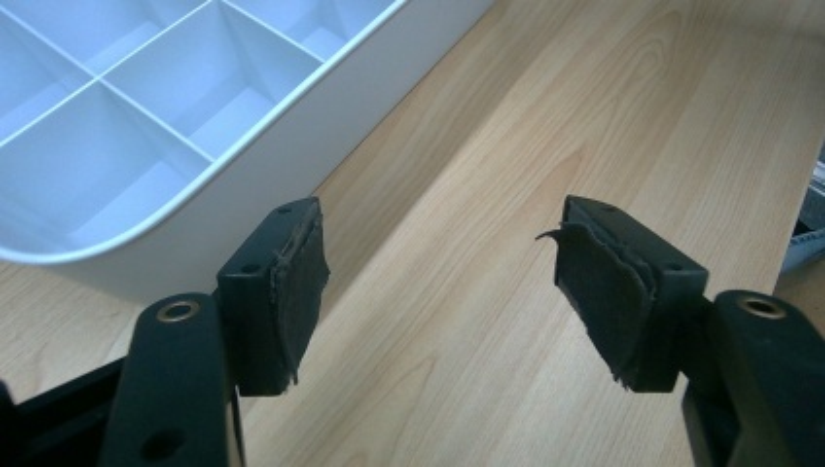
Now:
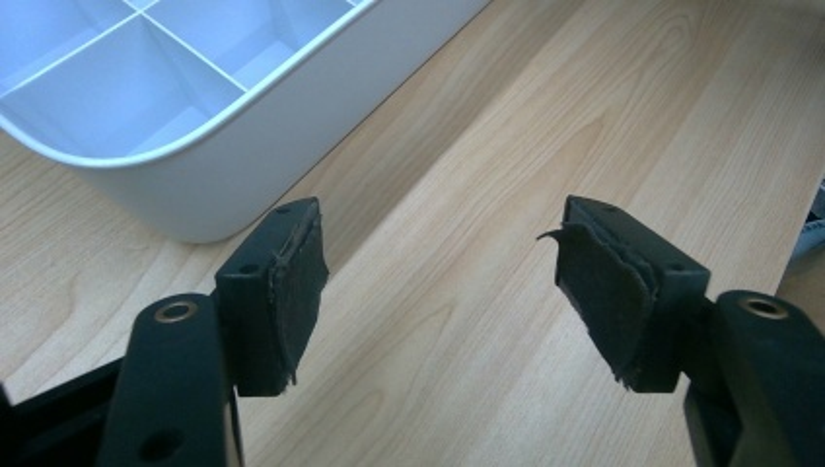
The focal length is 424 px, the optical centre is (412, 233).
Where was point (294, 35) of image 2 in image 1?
[264, 84]
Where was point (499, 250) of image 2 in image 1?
[480, 295]
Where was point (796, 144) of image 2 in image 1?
[775, 168]
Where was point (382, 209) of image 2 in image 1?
[359, 259]
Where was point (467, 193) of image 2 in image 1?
[447, 237]
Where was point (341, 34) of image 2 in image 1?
[303, 98]
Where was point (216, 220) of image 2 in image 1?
[186, 288]
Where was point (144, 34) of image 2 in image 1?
[104, 101]
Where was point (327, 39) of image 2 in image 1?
[288, 106]
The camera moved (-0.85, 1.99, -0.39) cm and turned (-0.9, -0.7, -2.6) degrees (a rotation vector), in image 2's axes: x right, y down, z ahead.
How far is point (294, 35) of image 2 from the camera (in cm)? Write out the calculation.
In image 1: (264, 84)
Lens distortion: small
With the camera's turn undone = (264, 84) rotated by (0.9, 0.7, 2.6) degrees = (276, 71)
Parallax in y = 71 - 35 = 36 px
Pixels from centre = 71 - 233 = -162 px
Depth = (focal length * move down - pixels from centre * move ahead) / parallax = (424 * 1.99 - (-162) * (-0.39)) / 36 = (843.76 - 63.18) / 36 = 780.58 / 36 = 21.7 cm
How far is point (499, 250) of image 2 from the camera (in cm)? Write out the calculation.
In image 1: (480, 295)
Lens distortion: small
With the camera's turn undone = (480, 295) rotated by (0.9, 0.7, 2.6) degrees = (482, 291)
Parallax in y = 291 - 250 = 41 px
Pixels from centre = 291 - 233 = 58 px
Depth = (focal length * move down - pixels from centre * move ahead) / parallax = (424 * 1.99 - 58 * (-0.39)) / 41 = (843.76 - (-22.62)) / 41 = 866.38 / 41 = 21.1 cm
